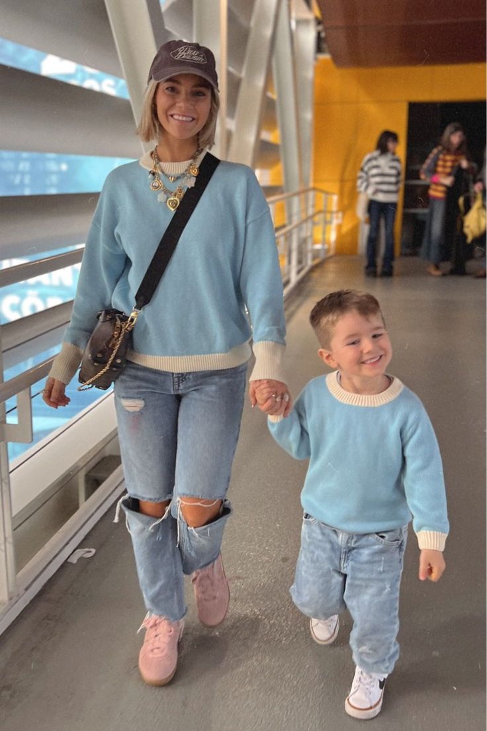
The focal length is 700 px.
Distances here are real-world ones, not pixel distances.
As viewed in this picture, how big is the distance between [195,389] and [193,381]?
0.7 inches

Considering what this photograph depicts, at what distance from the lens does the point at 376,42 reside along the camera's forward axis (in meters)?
1.57

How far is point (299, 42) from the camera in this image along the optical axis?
8.37ft

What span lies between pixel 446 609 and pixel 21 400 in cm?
108

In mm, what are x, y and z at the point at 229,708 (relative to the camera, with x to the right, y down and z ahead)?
(-26, 653, 1334)

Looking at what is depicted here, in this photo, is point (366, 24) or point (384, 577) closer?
point (384, 577)

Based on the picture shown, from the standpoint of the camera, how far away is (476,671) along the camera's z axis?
1451mm

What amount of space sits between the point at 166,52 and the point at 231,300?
17.0 inches

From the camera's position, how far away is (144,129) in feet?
4.00

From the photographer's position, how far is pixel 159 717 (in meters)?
1.31

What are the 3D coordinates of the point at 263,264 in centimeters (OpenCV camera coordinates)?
(4, -18, 123)

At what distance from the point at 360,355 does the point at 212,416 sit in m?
0.30

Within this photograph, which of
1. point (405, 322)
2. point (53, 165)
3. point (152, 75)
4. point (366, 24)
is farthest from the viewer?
point (53, 165)

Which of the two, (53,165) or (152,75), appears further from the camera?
(53,165)

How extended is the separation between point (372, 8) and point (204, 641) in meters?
1.41

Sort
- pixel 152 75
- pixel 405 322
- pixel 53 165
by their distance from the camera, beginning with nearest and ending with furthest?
pixel 152 75, pixel 405 322, pixel 53 165

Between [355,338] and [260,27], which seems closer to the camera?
[355,338]

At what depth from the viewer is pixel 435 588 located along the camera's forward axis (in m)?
1.71

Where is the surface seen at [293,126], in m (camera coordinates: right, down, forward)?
(0.18, -0.88, 2.58)

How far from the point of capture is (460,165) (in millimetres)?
1687

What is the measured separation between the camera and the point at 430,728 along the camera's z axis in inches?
51.4

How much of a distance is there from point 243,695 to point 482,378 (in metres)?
1.91

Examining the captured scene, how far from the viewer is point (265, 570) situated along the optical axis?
5.79 feet
